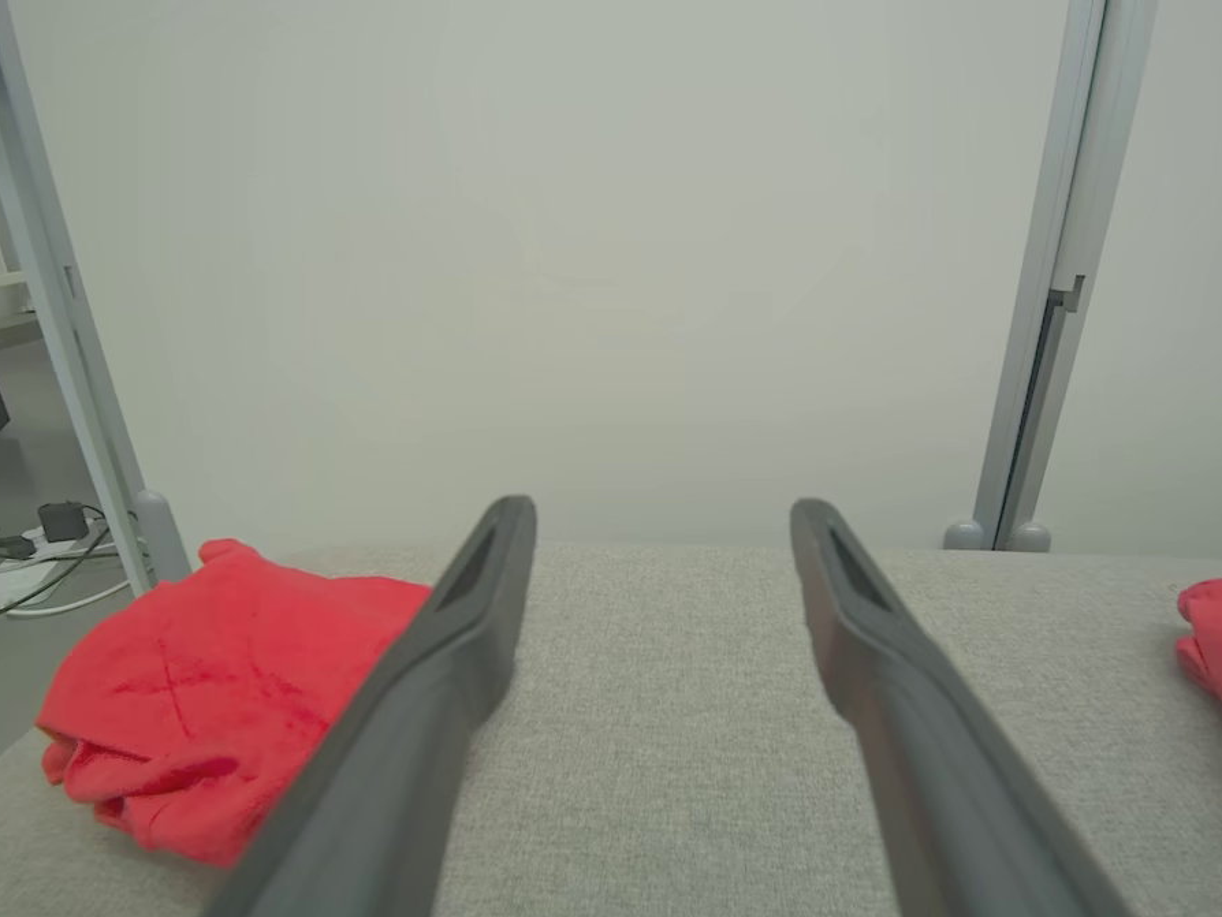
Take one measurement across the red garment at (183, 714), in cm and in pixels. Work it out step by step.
Physical span ≈ 12.5 cm
Edges: (105, 822), (290, 569)
Span in pixels = sqrt((290 - 105)^2 + (822 - 569)^2) = 313 px
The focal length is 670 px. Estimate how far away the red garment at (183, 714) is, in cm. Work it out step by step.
Distance from the camera = focal length * physical span / span in pixels = 670 * 12.5 / 313 = 26.8 cm
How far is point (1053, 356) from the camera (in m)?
0.662
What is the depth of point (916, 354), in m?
0.666
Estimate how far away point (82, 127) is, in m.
0.633
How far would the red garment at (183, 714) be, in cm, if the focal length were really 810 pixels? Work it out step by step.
Distance from the camera = focal length * physical span / span in pixels = 810 * 12.5 / 313 = 32.3 cm
